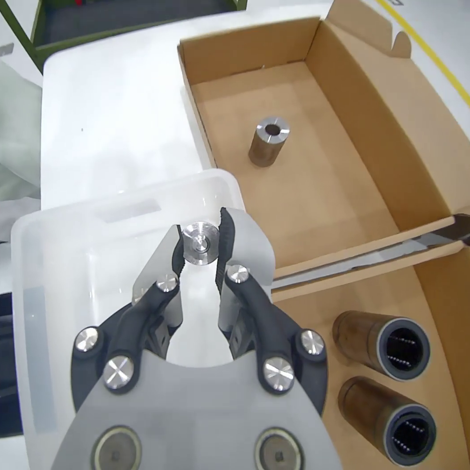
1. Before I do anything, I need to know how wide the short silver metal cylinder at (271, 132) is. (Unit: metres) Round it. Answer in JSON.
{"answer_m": 0.04}
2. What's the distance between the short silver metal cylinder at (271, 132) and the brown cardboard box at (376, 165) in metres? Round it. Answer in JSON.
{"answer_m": 0.15}
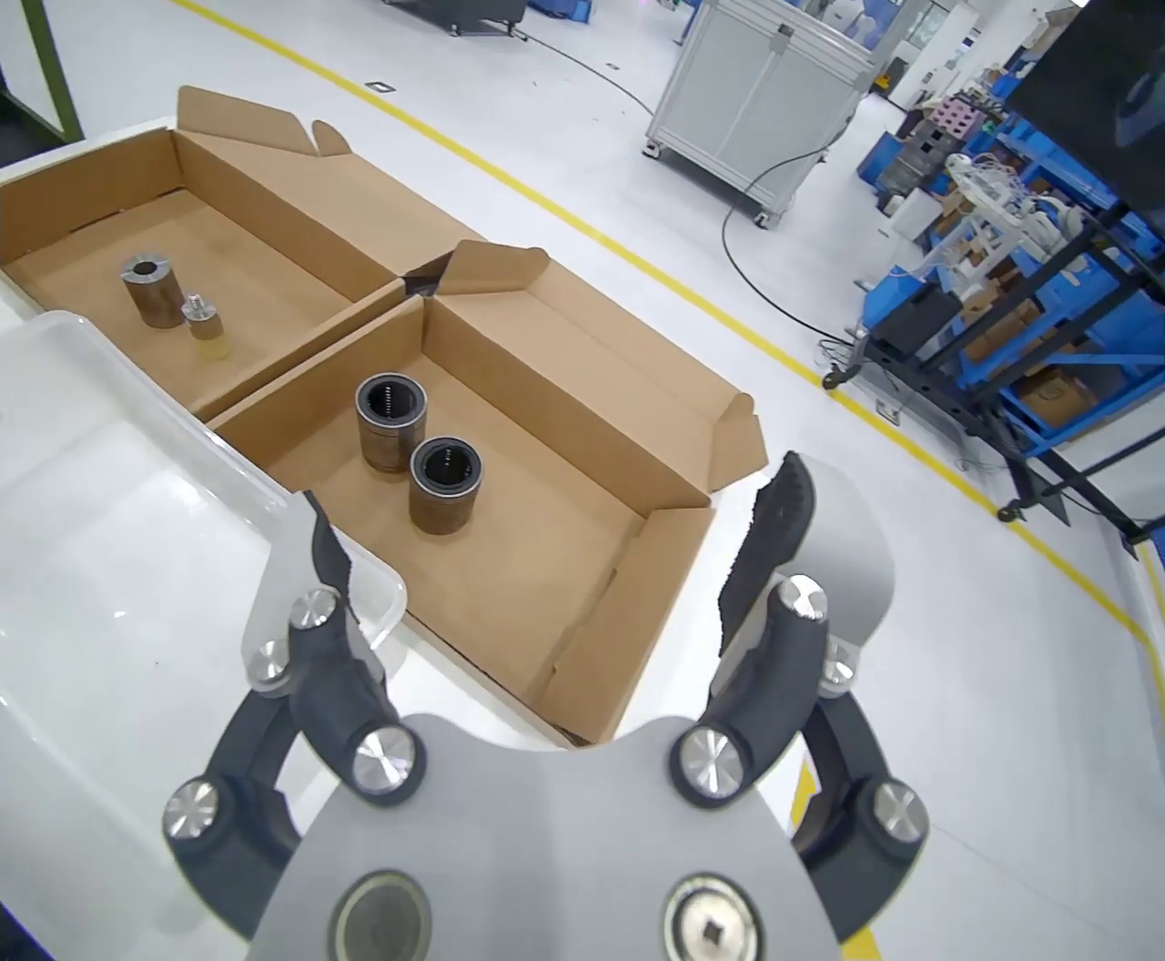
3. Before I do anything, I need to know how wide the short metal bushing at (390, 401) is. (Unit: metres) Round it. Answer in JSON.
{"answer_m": 0.05}
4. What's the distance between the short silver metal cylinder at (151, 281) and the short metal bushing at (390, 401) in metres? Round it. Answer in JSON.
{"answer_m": 0.22}
